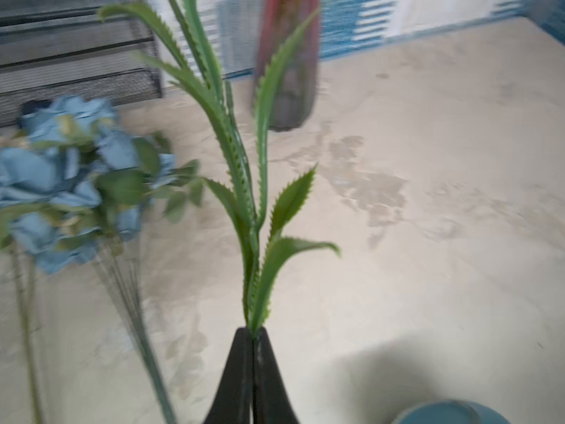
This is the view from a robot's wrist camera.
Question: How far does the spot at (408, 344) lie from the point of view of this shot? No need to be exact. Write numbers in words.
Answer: Two hundred eighty-one millimetres.

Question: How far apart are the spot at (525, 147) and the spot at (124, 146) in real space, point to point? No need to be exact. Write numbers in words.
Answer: Five hundred fifty-seven millimetres.

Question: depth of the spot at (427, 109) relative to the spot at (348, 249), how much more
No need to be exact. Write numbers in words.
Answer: One hundred sixteen millimetres.

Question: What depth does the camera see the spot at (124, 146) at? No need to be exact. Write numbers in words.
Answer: Two hundred seven millimetres.

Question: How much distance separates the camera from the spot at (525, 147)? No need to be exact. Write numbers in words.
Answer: Four hundred fourteen millimetres.

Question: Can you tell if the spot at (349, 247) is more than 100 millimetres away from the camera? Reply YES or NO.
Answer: YES.

